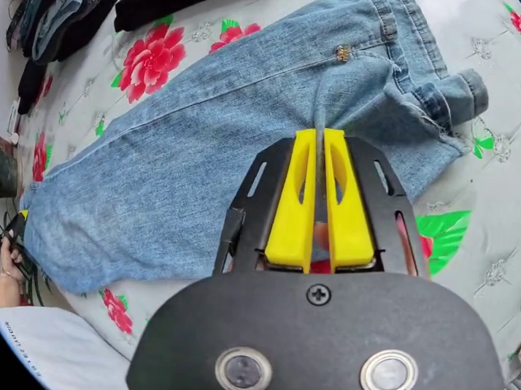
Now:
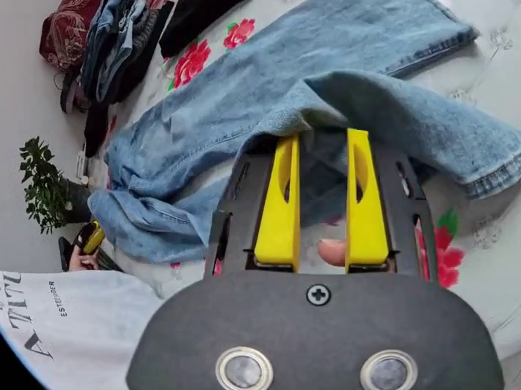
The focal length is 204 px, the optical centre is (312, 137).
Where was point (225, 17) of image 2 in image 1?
[220, 4]
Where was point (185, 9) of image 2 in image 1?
out of view
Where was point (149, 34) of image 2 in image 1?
out of view
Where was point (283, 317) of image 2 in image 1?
on the gripper
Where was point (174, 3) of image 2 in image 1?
out of view
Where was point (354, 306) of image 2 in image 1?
on the gripper
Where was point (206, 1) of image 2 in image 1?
out of view
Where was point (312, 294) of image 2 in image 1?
on the gripper
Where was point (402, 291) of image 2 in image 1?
on the gripper
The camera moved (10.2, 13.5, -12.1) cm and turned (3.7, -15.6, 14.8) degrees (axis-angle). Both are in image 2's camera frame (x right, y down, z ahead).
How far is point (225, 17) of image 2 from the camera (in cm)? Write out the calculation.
In image 1: (220, 4)
Lens distortion: too large to triangulate
Depth by eye ≈ 41.4 cm
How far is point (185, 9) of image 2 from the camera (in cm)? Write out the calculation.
In image 1: out of view, so can't triangulate
Depth by eye ≈ 40.5 cm
